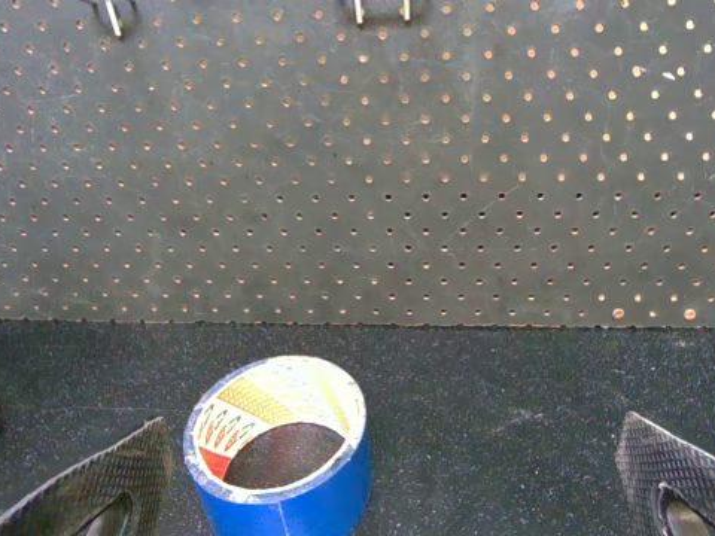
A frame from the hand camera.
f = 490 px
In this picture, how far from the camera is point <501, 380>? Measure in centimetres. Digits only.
31.8

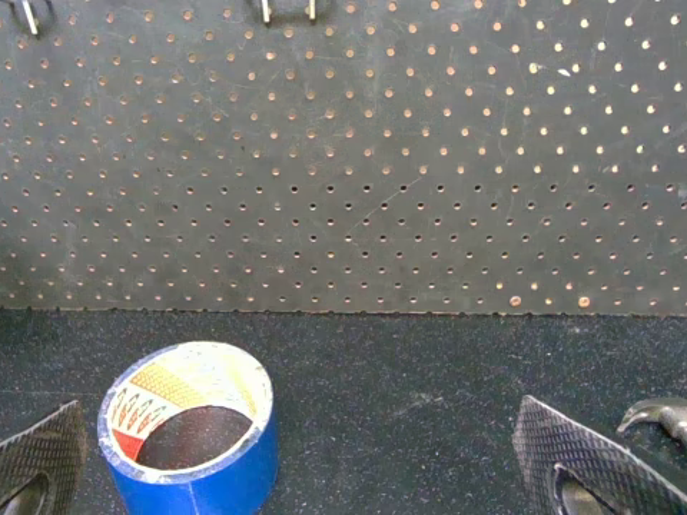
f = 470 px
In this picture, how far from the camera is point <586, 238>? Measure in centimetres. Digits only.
35.2

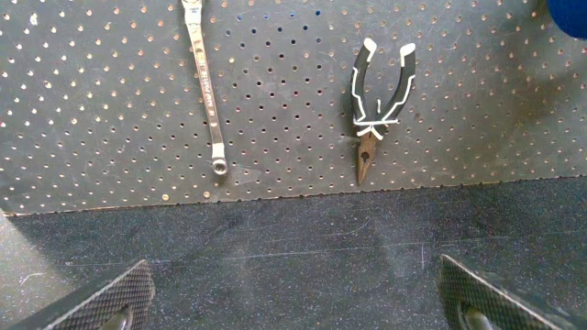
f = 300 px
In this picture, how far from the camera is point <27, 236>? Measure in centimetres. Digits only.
34.4

